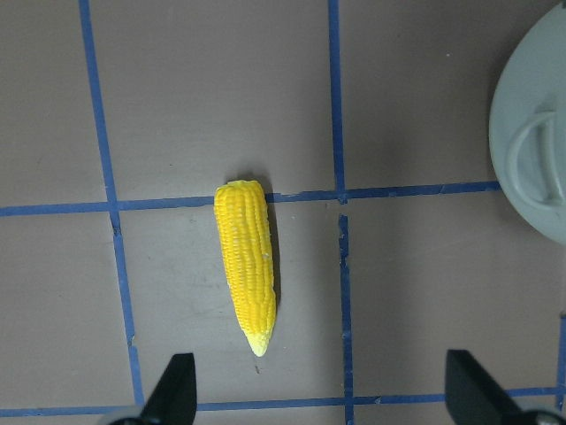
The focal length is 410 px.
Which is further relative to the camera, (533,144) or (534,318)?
(534,318)

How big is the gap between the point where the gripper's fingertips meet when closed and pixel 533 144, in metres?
0.265

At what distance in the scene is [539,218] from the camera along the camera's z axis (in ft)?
1.193

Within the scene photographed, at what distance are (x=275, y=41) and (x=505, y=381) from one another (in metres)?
0.443

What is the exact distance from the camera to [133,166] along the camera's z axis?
1.383ft

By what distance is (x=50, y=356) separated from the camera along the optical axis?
18.24 inches

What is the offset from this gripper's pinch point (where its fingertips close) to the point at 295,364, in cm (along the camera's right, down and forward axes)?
(-0.1, 11.1, 30.0)

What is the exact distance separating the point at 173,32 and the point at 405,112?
239 millimetres

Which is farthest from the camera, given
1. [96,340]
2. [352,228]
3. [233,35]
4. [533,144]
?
[96,340]

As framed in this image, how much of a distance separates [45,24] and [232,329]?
36.2cm

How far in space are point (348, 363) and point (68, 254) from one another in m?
0.329

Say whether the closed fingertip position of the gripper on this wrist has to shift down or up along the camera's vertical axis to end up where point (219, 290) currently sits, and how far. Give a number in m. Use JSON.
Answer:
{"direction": "down", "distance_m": 0.026}

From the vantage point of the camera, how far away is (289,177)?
42.1 cm

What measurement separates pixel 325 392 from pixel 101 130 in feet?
1.223

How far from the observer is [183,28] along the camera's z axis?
396 millimetres

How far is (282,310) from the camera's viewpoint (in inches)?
17.68

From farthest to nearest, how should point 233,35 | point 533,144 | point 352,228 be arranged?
point 352,228 → point 233,35 → point 533,144

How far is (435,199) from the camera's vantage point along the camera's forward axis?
423mm

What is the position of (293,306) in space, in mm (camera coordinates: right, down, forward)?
(9, 101, 448)

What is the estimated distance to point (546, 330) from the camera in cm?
44.8

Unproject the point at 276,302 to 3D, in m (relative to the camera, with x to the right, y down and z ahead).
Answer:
(-0.010, 0.096, 0.448)

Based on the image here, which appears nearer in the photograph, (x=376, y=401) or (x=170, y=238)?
(x=170, y=238)

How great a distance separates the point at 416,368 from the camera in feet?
1.506

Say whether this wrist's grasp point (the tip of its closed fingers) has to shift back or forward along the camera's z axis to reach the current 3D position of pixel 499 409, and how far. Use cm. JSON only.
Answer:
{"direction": "back", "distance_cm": 5.0}

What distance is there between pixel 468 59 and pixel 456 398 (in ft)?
1.169

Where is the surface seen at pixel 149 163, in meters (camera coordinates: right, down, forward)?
(-0.139, -0.052, 0.421)
